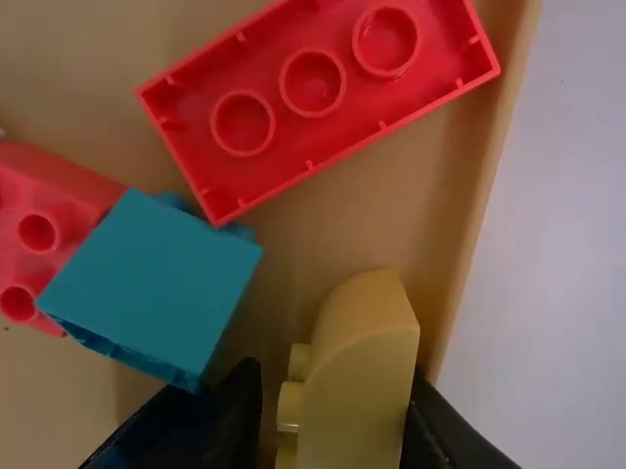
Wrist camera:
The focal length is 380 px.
Tell me the distance between the camera and the red brick at [313, 87].
A. 4 cm
B. 8 cm
C. 15 cm
D. 2 cm
-> B
How far into the scene is the yellow curved brick at [360, 391], counting from the camera?
A. 11 cm
B. 7 cm
-> B
Find the depth of the teal brick at [152, 279].
A. 4 cm
B. 7 cm
-> B
Say the depth of the surface at [606, 44].
A. 15 cm
B. 5 cm
C. 8 cm
-> C
camera to the surface at [513, 262] distance pls
A. 10 cm
B. 3 cm
C. 4 cm
D. 7 cm
-> A
Could you check which is nearer to the camera, the surface at [297, 395] or the surface at [491, 302]?
A. the surface at [297, 395]
B. the surface at [491, 302]
-> A
Work out how far the surface at [235, 171] is from the surface at [581, 87].
A. 5 cm
B. 8 cm
-> B
Please tell me the depth of the surface at [235, 171] as seen from the camera.
A. 33 cm
B. 13 cm
C. 8 cm
D. 21 cm
-> C
